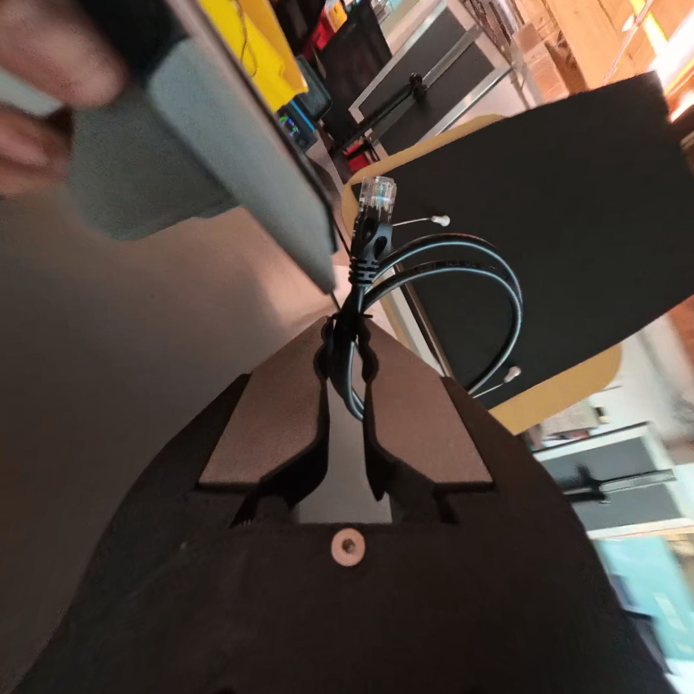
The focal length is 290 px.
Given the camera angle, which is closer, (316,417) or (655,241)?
(316,417)

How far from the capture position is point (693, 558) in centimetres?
431.3

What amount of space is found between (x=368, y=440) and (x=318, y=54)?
91.21 inches

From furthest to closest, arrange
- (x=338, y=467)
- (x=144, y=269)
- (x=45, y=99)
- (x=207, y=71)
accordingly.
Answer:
(x=338, y=467), (x=144, y=269), (x=45, y=99), (x=207, y=71)

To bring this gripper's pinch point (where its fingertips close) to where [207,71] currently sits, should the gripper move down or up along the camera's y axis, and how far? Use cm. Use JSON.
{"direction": "up", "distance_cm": 4.4}

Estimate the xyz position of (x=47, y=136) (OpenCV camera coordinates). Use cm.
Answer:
(-9.9, -7.0, 9.6)

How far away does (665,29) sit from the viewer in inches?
102.61

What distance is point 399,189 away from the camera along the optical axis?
1.046 feet

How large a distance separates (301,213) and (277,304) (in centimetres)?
20.5

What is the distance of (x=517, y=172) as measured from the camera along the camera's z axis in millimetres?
332

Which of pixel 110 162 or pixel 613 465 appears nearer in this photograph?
pixel 110 162

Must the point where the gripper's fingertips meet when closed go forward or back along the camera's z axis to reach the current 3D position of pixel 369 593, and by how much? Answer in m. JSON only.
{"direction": "back", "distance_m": 0.108}

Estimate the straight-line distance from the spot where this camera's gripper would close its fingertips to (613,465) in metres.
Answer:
0.864

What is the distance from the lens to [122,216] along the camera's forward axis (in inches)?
3.31

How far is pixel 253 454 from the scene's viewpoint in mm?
70

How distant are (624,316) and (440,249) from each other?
23.8cm

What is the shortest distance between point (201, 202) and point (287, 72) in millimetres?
306

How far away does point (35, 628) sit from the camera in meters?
0.097

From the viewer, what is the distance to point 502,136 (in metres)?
0.329

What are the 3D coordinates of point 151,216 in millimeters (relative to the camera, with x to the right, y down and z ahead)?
(-56, -37, 84)

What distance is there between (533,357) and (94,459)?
0.383 meters

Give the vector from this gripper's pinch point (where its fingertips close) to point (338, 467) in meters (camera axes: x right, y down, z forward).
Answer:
(-0.007, 0.122, 0.108)

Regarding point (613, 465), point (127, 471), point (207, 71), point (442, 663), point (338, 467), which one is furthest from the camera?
point (613, 465)

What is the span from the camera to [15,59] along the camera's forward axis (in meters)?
0.061

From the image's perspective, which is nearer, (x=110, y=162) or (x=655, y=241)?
(x=110, y=162)

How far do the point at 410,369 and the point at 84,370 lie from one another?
0.490ft

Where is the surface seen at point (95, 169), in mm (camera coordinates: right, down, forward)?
(-68, -48, 79)
